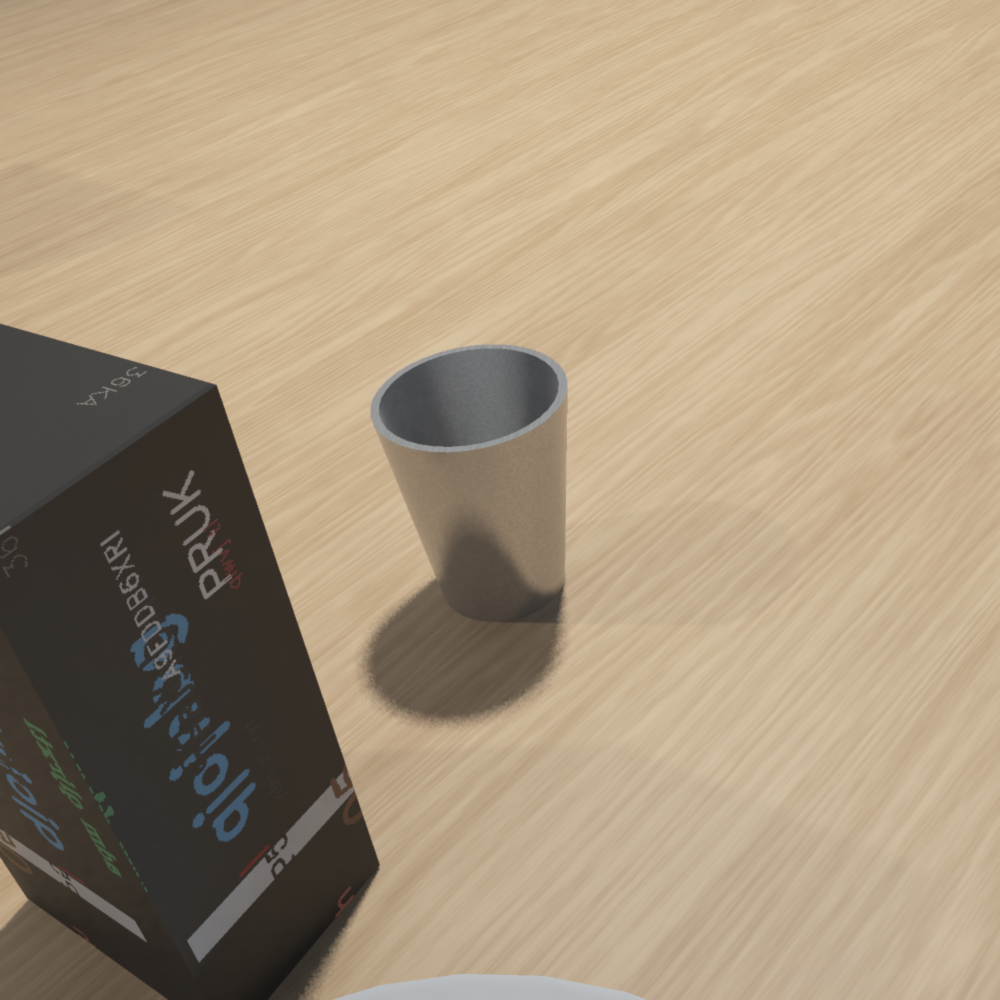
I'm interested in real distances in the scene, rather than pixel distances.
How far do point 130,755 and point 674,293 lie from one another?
43.3cm

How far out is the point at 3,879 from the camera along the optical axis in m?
0.366

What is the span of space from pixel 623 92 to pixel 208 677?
73.1cm

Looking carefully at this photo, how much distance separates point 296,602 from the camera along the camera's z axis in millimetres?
455

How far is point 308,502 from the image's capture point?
50.8 centimetres

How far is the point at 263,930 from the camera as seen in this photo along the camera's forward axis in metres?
0.309

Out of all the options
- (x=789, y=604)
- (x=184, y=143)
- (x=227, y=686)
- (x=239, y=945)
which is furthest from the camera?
(x=184, y=143)

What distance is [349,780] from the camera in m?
0.324

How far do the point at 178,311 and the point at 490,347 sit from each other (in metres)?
0.330

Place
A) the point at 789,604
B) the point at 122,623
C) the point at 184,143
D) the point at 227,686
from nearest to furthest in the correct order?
the point at 122,623 → the point at 227,686 → the point at 789,604 → the point at 184,143

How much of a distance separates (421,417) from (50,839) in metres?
0.196

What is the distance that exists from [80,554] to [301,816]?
114mm

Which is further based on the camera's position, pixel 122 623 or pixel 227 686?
pixel 227 686

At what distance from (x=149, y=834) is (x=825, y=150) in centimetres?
63.1

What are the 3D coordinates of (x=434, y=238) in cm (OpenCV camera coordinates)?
(-4.1, -16.3, 71.7)

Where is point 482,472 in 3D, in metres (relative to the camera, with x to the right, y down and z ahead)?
(-0.006, -0.009, 0.377)

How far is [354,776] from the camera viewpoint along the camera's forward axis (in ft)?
1.243

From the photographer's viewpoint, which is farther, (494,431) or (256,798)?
(494,431)

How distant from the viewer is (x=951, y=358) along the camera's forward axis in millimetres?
525

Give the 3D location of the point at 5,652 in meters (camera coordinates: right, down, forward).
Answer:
(-0.097, 0.030, 0.226)

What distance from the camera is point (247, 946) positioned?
30.5 cm

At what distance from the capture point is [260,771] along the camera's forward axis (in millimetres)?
292
